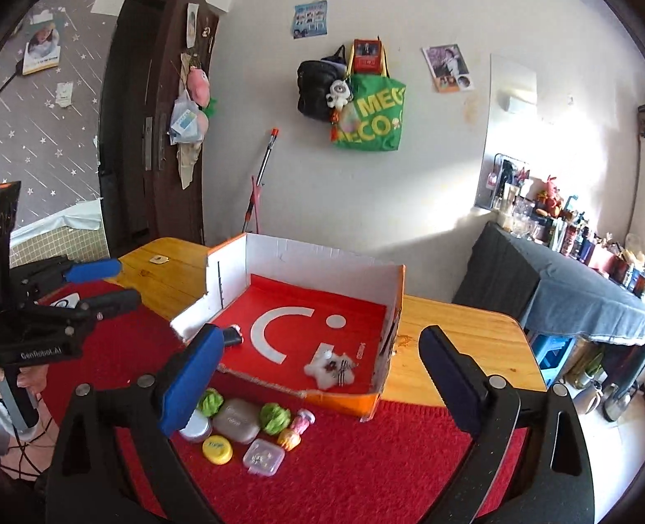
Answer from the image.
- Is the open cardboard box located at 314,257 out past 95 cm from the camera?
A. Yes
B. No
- B
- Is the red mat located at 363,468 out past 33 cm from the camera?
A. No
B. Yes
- A
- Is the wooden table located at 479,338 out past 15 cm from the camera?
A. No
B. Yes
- B
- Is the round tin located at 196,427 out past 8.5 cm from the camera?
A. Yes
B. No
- A
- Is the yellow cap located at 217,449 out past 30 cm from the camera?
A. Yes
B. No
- B
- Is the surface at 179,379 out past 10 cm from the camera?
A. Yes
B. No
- B
